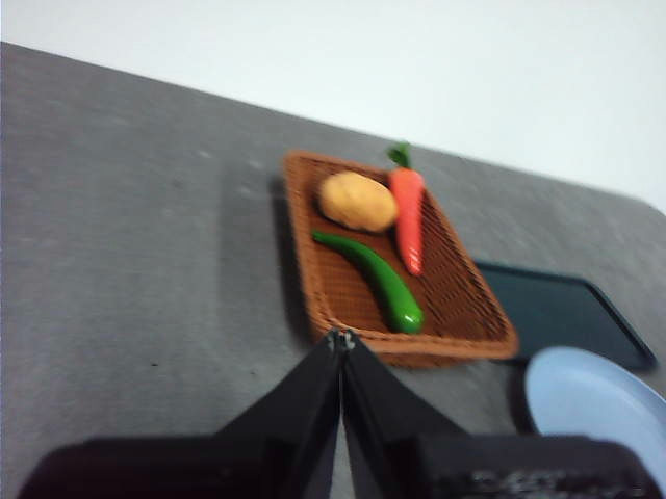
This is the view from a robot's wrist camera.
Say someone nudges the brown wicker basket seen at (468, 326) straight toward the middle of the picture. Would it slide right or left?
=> Left
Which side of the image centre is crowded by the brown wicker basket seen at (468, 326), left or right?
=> Right
